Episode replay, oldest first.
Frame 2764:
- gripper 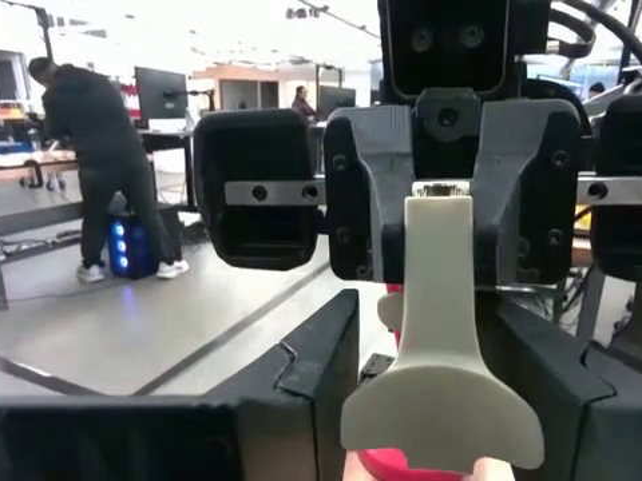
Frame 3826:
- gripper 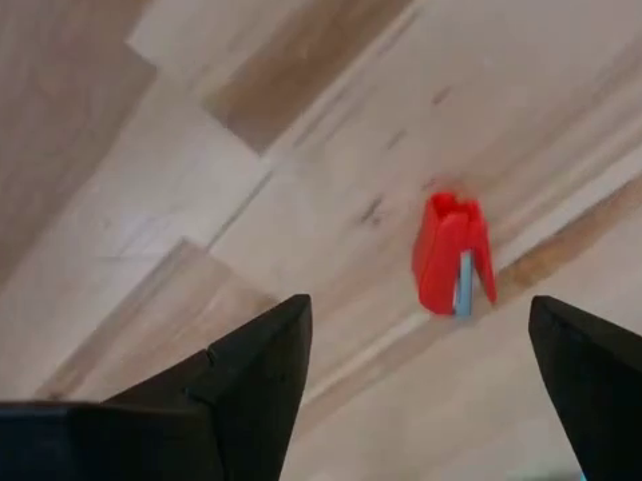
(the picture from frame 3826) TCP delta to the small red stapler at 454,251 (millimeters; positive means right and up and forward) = +12, +8, +28
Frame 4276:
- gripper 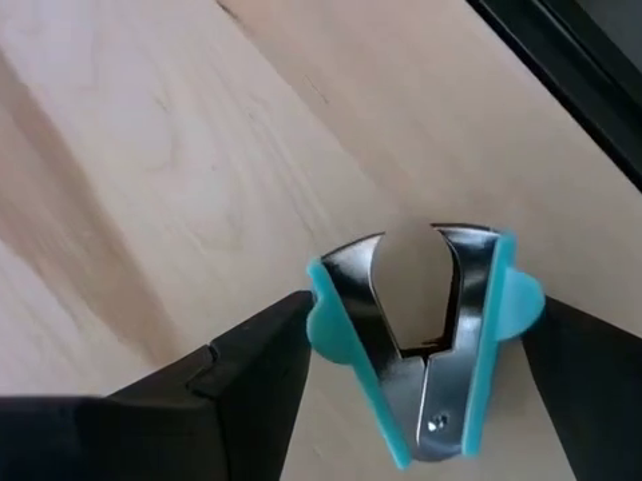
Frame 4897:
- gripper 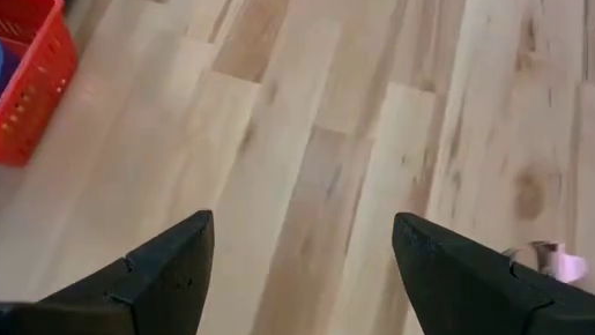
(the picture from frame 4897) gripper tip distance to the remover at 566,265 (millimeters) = 195
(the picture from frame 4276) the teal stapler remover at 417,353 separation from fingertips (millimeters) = 11
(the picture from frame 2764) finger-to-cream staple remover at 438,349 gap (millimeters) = 34
